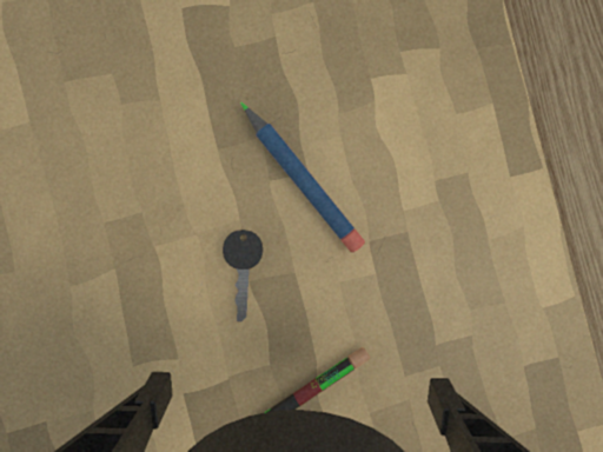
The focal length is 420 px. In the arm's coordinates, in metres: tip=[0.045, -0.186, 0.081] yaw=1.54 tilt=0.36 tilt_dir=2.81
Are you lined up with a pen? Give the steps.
Pen: pixel (323, 381)
Going straight down, the gripper lands at: (287, 345)
Offset right in the picture ≈ 0.021 m
Offset up in the picture ≈ -0.019 m
Picture right, in the arm's axes = (cos(yaw), sin(yaw)) = (cos(1.54), sin(1.54)) = (0.031, 1.000)
Picture up, in the arm's axes = (-sin(yaw), cos(yaw)) = (-1.000, 0.031)
Move = offset right × picture right + offset up × picture up = 0.021 × (0.031, 1.000) + (-0.019) × (-1.000, 0.031) = (0.020, 0.020) m
Target = tip + move = (0.045, -0.186) + (0.020, 0.020) = (0.065, -0.166) m
Distance to move = √(0.020² + 0.020²) = 0.028 m
Lined up (within 0.02 m)? 0.028 ≥ 0.02, so no
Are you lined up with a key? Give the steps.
Key: pixel (243, 263)
Going straight down, the gripper lands at: (287, 345)
Offset right in the picture ≈ -0.029 m
Offset up in the picture ≈ 0.049 m
Picture right, in the arm's axes = (cos(yaw), sin(yaw)) = (cos(1.54), sin(1.54)) = (0.031, 1.000)
Picture up, in the arm's axes = (-sin(yaw), cos(yaw)) = (-1.000, 0.031)
Move = offset right × picture right + offset up × picture up = -0.029 × (0.031, 1.000) + 0.049 × (-1.000, 0.031) = (-0.050, -0.027) m
Target = tip + move = (0.045, -0.186) + (-0.050, -0.027) = (-0.005, -0.213) m
Distance to move = √((-0.050)² + (-0.027)²) = 0.057 m
Lined up (within 0.02 m)? 0.057 ≥ 0.02, so no
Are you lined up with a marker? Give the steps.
Marker: pixel (305, 181)
Going straight down, the gripper lands at: (287, 345)
Offset right in the picture ≈ 0.007 m
Offset up in the picture ≈ 0.098 m
Picture right, in the arm's axes = (cos(yaw), sin(yaw)) = (cos(1.54), sin(1.54)) = (0.031, 1.000)
Picture up, in the arm's axes = (-sin(yaw), cos(yaw)) = (-1.000, 0.031)
Move = offset right × picture right + offset up × picture up = 0.007 × (0.031, 1.000) + 0.098 × (-1.000, 0.031) = (-0.098, 0.010) m
Target = tip + move = (0.045, -0.186) + (-0.098, 0.010) = (-0.053, -0.176) m
Distance to move = √((-0.098)² + 0.010²) = 0.099 m
Lined up (within 0.02 m)? 0.099 ≥ 0.02, so no
